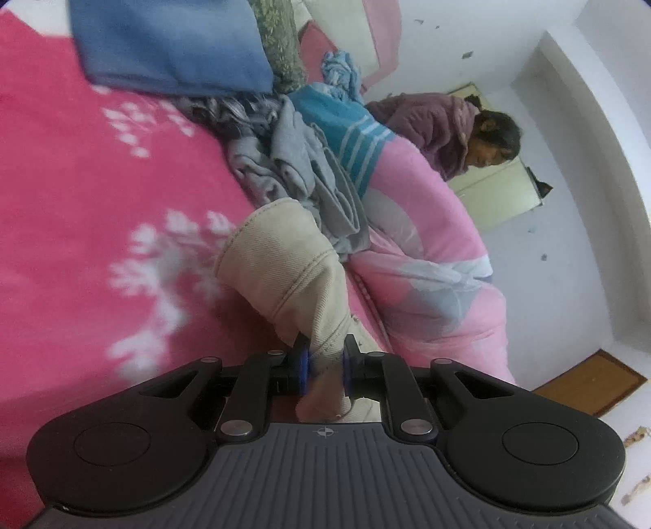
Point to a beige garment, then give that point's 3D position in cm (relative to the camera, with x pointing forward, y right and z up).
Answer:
[285,268], at (14.1, -1.9, 0.0)

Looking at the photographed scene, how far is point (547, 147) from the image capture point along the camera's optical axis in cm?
204.2

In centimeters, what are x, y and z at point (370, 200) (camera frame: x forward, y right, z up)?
(55.3, 8.1, 12.6)

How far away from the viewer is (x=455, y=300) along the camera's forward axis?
53.5cm

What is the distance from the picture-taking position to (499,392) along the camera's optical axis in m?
0.07

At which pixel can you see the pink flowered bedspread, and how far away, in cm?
(80, 203), 11.5 cm

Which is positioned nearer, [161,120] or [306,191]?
[161,120]

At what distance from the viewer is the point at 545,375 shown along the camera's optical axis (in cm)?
221.9

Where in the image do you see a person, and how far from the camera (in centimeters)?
(468,131), 79.1 centimeters

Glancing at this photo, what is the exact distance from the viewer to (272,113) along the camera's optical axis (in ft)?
1.10

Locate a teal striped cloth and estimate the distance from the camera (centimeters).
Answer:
(349, 131), 52.5 centimeters

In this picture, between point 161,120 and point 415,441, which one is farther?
point 161,120

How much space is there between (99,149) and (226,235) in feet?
0.41

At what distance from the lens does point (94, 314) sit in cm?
10.5

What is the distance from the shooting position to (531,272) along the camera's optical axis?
221.4 cm

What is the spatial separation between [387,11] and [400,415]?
50.89 inches

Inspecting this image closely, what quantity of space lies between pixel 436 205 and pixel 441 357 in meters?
0.30

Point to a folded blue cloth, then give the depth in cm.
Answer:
[170,45], 19.5 cm

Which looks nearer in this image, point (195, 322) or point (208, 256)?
point (195, 322)

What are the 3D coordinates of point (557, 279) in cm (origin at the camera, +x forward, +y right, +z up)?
(214.5, 203.8, -9.9)

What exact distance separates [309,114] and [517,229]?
7.670 feet

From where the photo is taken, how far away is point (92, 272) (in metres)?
0.11

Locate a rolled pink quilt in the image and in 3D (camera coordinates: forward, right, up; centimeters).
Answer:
(427, 265), at (54.3, 18.3, 0.6)
